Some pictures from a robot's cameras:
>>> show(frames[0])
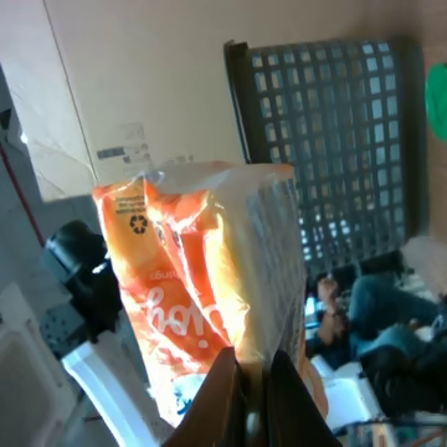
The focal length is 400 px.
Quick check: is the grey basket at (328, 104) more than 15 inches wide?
No

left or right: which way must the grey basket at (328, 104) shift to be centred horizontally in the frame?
Left

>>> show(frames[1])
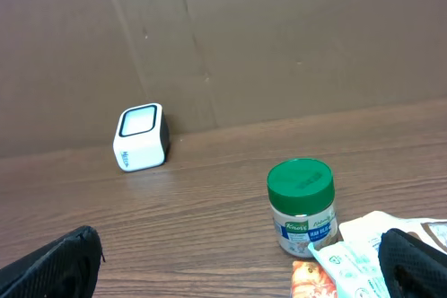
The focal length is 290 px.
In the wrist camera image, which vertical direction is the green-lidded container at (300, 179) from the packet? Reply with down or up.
Up

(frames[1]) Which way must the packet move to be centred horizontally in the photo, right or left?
Left

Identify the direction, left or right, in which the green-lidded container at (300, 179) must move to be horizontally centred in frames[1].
Left

